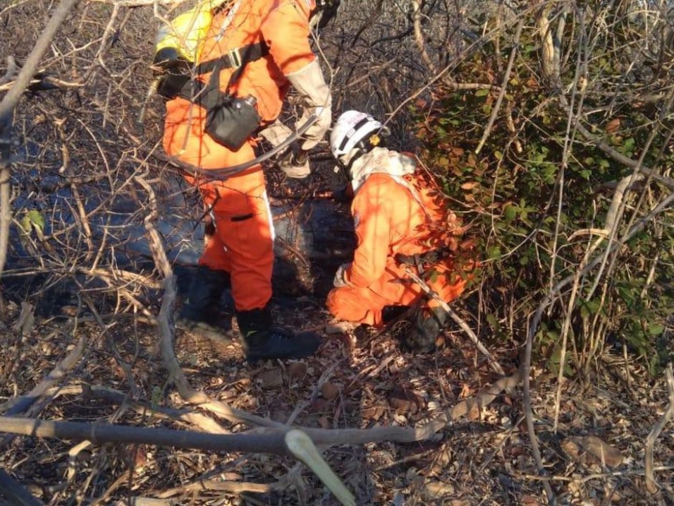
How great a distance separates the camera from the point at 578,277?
2692 millimetres

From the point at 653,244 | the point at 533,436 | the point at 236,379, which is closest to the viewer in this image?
the point at 533,436

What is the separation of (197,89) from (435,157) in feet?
4.46

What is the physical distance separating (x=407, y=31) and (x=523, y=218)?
176cm

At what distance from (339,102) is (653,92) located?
2.27 metres

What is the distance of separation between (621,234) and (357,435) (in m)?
1.80

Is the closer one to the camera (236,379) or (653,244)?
(653,244)

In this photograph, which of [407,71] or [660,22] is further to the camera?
[407,71]

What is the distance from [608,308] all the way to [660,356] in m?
0.52

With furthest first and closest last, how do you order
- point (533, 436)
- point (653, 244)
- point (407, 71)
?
1. point (407, 71)
2. point (653, 244)
3. point (533, 436)

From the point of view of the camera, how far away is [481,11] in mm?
3821

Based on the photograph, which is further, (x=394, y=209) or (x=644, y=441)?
(x=394, y=209)

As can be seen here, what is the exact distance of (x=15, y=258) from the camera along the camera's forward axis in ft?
14.1

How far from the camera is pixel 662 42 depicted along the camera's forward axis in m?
2.91

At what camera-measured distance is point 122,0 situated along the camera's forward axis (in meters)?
2.79

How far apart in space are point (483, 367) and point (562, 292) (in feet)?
2.17

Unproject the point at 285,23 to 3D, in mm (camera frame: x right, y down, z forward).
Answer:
(-263, -1161, 3272)

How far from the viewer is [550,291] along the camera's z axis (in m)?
2.66

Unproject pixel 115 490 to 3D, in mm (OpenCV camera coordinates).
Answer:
(-923, 989, 2672)

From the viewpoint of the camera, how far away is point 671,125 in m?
2.94

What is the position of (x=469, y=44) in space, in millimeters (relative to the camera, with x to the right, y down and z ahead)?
(704, -1107, 3457)

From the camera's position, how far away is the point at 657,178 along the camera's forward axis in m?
2.56

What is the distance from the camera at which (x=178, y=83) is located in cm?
355
